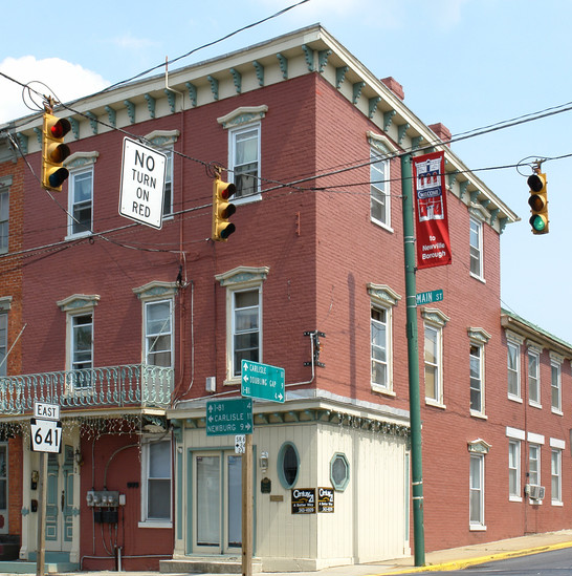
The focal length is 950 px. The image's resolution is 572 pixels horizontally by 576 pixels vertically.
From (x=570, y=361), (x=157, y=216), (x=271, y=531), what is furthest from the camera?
(x=570, y=361)

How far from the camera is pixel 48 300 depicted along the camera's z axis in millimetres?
24584

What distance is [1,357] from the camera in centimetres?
2566

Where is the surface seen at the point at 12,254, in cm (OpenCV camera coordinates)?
(-726, -89, 2548)

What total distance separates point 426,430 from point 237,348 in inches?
232

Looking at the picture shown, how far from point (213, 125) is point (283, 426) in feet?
23.9

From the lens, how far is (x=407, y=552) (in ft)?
73.8

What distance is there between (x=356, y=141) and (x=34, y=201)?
8.88m

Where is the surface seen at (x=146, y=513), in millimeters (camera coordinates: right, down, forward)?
(-3215, 5178, 21886)

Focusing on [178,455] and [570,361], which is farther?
[570,361]

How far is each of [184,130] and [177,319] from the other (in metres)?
4.51

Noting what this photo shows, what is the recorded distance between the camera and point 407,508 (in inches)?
895

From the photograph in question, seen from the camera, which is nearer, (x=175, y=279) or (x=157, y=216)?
(x=157, y=216)

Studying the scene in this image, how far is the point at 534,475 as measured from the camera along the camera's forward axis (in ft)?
102

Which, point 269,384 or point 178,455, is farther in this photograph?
point 178,455

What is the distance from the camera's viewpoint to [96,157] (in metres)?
24.2

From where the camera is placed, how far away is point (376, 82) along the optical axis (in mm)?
22640

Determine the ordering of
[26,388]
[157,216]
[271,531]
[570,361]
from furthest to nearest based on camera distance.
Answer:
[570,361]
[26,388]
[271,531]
[157,216]

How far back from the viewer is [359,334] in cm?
2142

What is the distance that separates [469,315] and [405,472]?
622 cm

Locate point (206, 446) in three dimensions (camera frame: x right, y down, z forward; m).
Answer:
(-1.74, 3.47, 20.91)

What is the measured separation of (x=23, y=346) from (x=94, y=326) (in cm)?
263

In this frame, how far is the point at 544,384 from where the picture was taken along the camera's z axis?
32.5m
